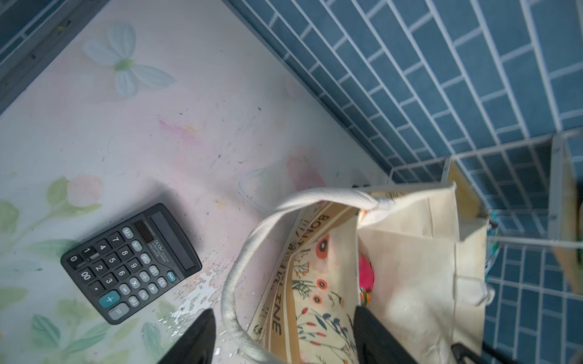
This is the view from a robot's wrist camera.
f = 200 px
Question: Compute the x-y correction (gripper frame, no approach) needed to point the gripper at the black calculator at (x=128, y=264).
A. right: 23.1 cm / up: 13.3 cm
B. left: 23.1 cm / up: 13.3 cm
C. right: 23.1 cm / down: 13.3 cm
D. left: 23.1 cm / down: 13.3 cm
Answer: D

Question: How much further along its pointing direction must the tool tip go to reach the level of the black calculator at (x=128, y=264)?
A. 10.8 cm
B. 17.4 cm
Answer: B

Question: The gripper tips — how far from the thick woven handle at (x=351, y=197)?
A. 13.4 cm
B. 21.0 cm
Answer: A

